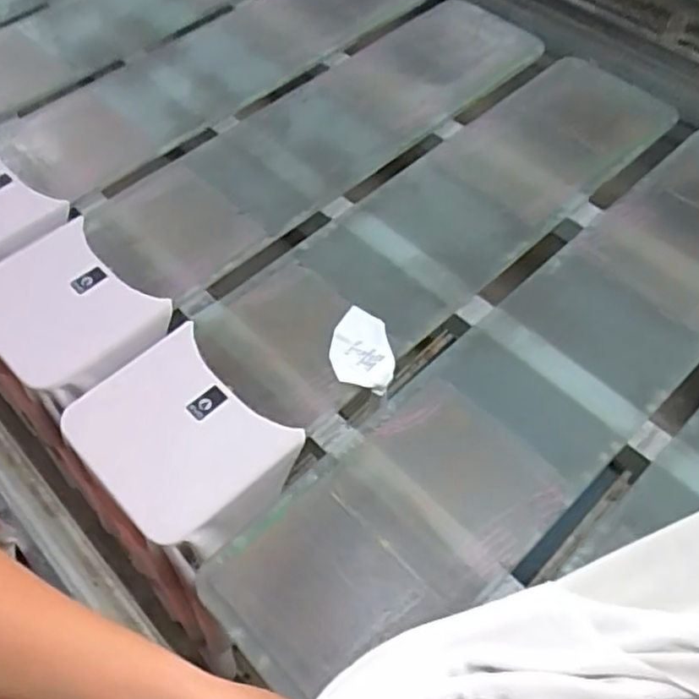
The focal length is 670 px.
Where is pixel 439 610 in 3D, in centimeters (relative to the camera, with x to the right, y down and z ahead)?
(7.8, 22.8, 58.6)

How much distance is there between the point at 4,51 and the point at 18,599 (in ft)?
3.169

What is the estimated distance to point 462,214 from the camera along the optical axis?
84.4cm

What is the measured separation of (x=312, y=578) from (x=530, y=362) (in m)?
0.332

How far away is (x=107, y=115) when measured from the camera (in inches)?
37.55

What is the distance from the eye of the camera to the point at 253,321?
0.758 metres

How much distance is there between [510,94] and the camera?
999 mm

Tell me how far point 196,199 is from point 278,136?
0.140 m

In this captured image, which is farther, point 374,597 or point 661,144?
point 661,144

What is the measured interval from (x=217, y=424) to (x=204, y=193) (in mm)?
326

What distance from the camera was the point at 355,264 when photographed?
797mm

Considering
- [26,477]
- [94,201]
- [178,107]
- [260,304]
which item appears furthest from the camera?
[178,107]

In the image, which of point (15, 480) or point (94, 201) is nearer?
point (15, 480)

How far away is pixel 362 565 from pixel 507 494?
0.158 meters

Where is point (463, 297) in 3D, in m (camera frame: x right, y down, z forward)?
(0.132, -0.060, 0.789)

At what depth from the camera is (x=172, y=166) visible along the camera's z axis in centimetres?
87.5

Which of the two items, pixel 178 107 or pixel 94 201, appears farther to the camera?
pixel 178 107

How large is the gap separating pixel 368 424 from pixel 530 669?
26.7 cm

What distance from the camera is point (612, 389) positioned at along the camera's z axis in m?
0.724

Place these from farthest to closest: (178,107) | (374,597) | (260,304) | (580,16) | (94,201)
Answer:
1. (580,16)
2. (178,107)
3. (94,201)
4. (260,304)
5. (374,597)

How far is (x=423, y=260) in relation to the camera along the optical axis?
79.9 centimetres

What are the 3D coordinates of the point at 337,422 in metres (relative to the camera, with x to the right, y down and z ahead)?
(-0.013, 0.075, 0.693)

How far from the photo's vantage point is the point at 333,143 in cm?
89.7
